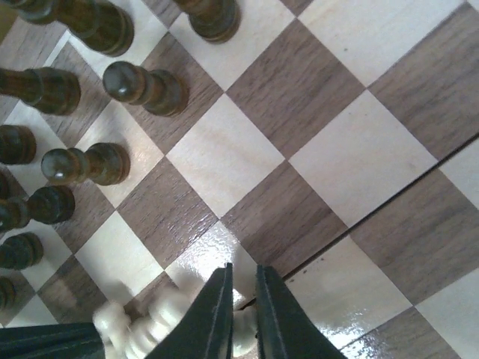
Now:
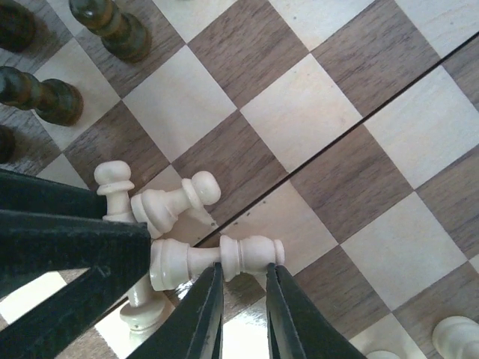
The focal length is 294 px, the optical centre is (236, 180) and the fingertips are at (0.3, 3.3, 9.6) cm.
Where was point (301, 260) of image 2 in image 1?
[368, 321]
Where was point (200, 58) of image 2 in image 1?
[240, 107]
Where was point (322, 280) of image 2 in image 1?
[395, 344]
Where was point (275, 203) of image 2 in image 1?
[334, 259]
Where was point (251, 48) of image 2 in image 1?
[296, 91]
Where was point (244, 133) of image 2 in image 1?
[295, 185]
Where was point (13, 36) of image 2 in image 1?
[61, 104]
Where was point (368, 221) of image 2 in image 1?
[450, 280]
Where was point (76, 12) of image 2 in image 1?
[110, 92]
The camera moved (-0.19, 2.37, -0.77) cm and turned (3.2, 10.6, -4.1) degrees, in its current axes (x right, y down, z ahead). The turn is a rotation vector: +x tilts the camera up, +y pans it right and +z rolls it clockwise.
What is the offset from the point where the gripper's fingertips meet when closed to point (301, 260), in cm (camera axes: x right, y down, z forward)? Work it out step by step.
Match in image 1: (368, 321)
Lens distortion: small
Corrected for the turn = (368, 321) rotated by (-3.2, -10.6, 4.1) degrees = (299, 340)
Parallax in y = 340 − 260 = 80 px
Pixels from centre = 340 − 180 = 160 px
Depth = (focal length × move down − pixels from centre × move ahead) ÷ parallax = (294 × 2.37 − 160 × (-0.77)) ÷ 80 = (696.78 − (-123.2)) ÷ 80 = 819.98 ÷ 80 = 10.2 cm
Right of the camera = (x − centre x) × depth ÷ focal length = (301 − 236) × 10.2 ÷ 294 = 2.3 cm
Down from the camera = (y − centre y) × depth ÷ focal length = (260 − 180) × 10.2 ÷ 294 = 2.8 cm
Offset = (right, down, depth) − fingertips = (2.3, 2.8, 10.2) − (0.3, 3.3, 9.6) = (2.0, -0.5, 0.6) cm
Between the fingers? maybe
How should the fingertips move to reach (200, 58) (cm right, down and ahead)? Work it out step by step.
Match in image 1: (240, 107)
Lens distortion: small
Corrected for the turn = (240, 107) rotated by (-3.2, -10.6, 4.1) degrees = (190, 122)
Parallax in y = 122 − 58 = 64 px
Pixels from centre = 122 − 180 = -58 px
Depth = (focal length × move down − pixels from centre × move ahead) ÷ parallax = (294 × 2.37 − (-58) × (-0.77)) ÷ 64 = (696.78 − 44.66) ÷ 64 = 652.12 ÷ 64 = 10.2 cm
Right of the camera = (x − centre x) × depth ÷ focal length = (200 − 236) × 10.2 ÷ 294 = -1.2 cm
Down from the camera = (y − centre y) × depth ÷ focal length = (58 − 180) × 10.2 ÷ 294 = -4.2 cm
Offset = (right, down, depth) − fingertips = (-1.2, -4.2, 10.2) − (0.3, 3.3, 9.6) = (-1.5, -7.5, 0.6) cm
Between the fingers? no
